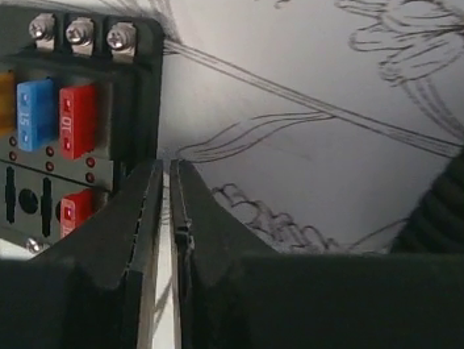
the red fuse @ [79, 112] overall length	19mm.
